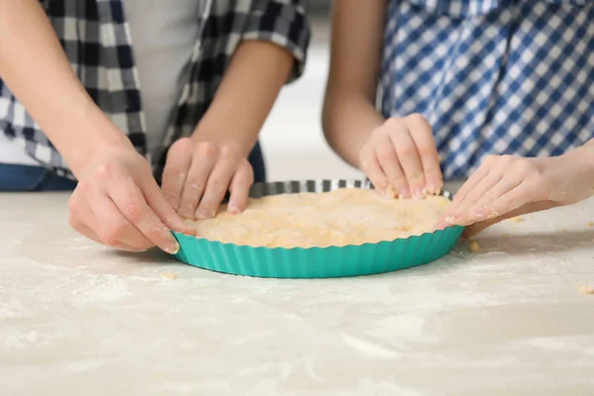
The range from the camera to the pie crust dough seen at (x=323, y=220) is 100.1 cm.
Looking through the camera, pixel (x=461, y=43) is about 126.9 cm away.
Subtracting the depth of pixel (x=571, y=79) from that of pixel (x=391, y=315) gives -42.7 cm.
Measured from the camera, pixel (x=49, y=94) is 104.4 cm away.
